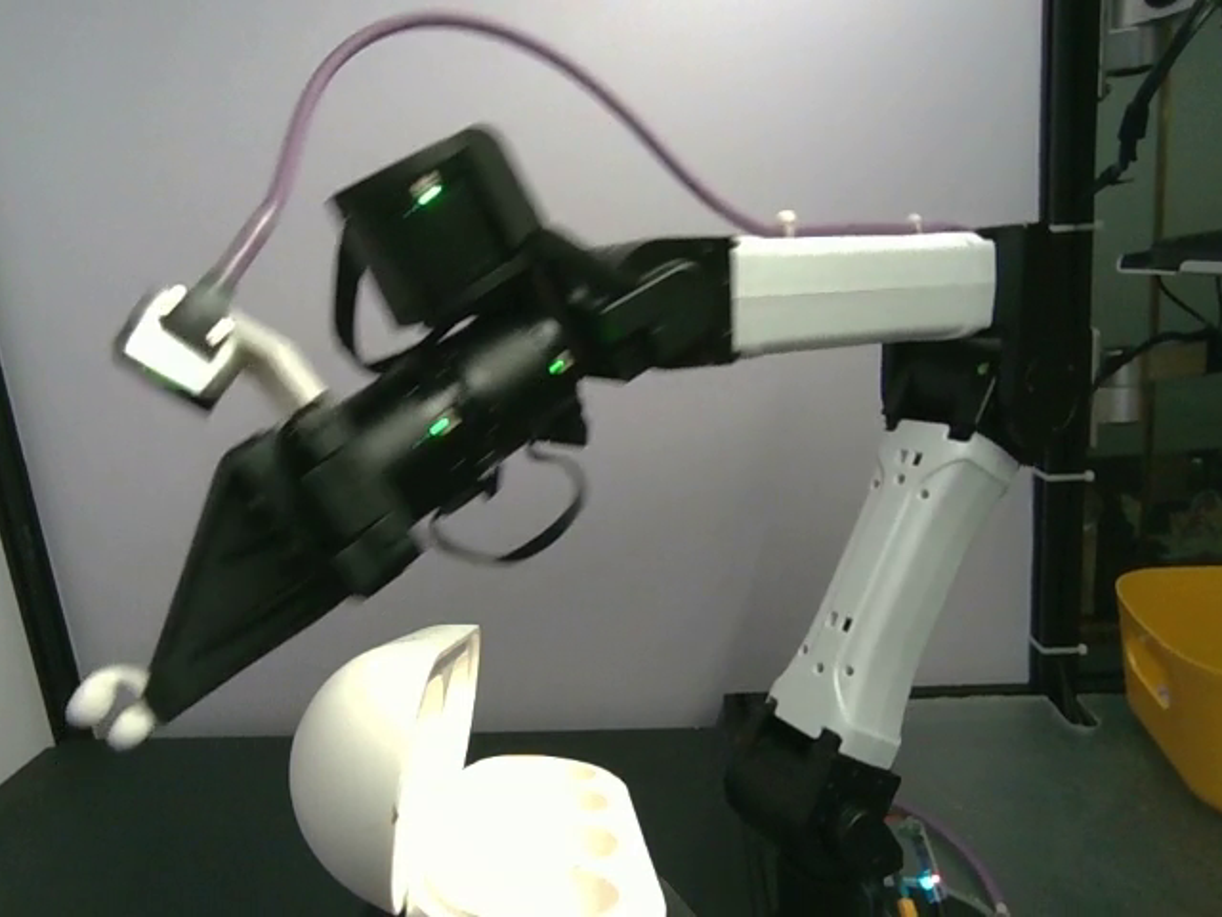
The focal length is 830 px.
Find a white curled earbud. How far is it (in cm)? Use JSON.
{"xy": [94, 698], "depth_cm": 26.7}
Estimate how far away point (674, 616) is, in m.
0.804
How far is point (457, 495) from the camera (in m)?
0.311
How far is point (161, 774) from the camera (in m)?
0.807
